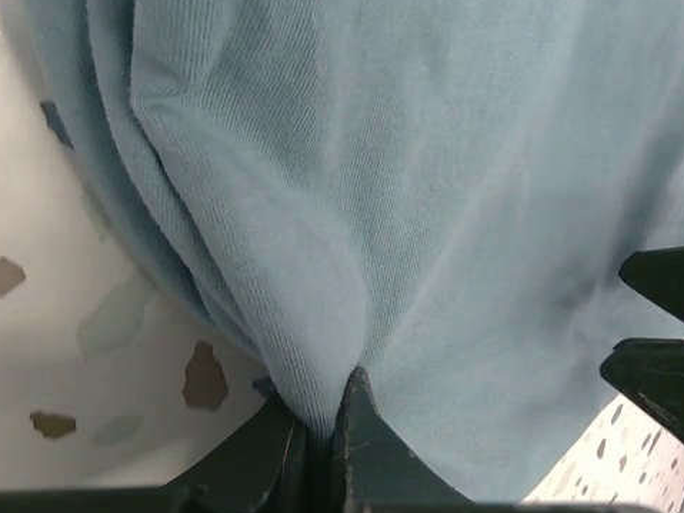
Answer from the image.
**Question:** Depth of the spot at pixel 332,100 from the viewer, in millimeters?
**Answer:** about 133 mm

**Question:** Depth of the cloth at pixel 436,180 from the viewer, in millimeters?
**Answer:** about 166 mm

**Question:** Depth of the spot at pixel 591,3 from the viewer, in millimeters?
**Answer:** about 193 mm

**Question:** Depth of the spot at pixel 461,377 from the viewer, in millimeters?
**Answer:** about 203 mm

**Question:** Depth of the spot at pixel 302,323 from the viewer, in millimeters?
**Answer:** about 127 mm

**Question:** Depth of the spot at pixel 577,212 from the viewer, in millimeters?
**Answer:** about 229 mm

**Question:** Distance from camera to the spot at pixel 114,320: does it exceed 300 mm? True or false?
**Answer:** false

